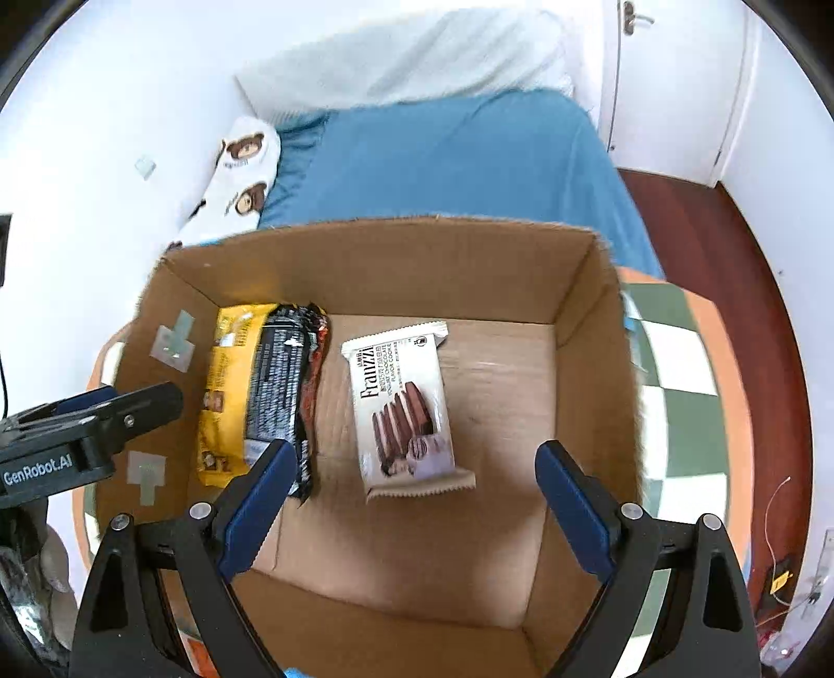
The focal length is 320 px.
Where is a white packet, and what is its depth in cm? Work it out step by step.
Pixel: (401, 418)
Edges: (391, 330), (421, 495)
Size in the image = √((421 - 391)² + (495 - 330)²) = 168 px
True size ≈ 11.2 cm
Distance = focal length · true size / size in the image = 320 · 11.2 / 168 = 21.3 cm
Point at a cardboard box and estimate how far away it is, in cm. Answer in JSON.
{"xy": [470, 582], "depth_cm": 18.1}
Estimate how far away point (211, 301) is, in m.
0.265
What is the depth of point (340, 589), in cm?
19.0
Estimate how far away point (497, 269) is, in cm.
18.6
